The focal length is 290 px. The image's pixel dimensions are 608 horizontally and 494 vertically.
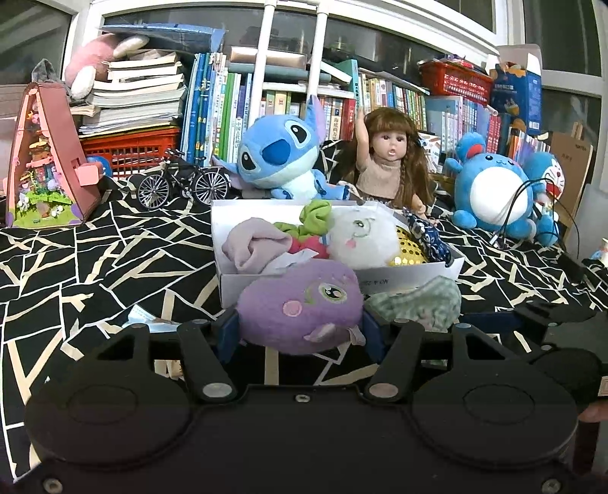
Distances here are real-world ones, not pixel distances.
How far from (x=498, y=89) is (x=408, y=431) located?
3.374 ft

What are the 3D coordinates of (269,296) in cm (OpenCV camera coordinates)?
(-1.5, 2.7, 13.3)

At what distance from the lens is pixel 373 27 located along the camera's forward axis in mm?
657

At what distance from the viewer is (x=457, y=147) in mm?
578

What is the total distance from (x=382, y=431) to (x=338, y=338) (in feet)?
0.27

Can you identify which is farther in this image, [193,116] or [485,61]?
[485,61]

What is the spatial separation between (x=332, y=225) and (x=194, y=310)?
0.539 feet

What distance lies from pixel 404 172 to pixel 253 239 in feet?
1.29

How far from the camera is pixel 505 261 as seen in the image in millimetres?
421

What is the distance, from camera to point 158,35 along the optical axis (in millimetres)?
386

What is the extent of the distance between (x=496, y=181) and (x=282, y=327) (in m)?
0.60

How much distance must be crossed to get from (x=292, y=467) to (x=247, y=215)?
1.382 feet

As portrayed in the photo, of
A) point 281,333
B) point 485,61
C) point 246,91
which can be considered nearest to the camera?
point 281,333

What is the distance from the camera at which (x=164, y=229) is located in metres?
0.39

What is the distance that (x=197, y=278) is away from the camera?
28.5cm

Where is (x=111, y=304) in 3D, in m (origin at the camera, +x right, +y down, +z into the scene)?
(-0.180, 0.061, 0.219)

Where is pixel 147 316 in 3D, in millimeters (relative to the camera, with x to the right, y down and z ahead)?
(-113, 56, 180)

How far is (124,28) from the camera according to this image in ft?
1.14

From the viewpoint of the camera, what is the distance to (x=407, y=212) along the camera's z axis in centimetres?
36.6

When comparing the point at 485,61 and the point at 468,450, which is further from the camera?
the point at 485,61

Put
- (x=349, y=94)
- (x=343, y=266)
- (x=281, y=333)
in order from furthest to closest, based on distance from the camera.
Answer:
1. (x=349, y=94)
2. (x=343, y=266)
3. (x=281, y=333)

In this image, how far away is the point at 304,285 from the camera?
137 millimetres

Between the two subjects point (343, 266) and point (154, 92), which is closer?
point (343, 266)
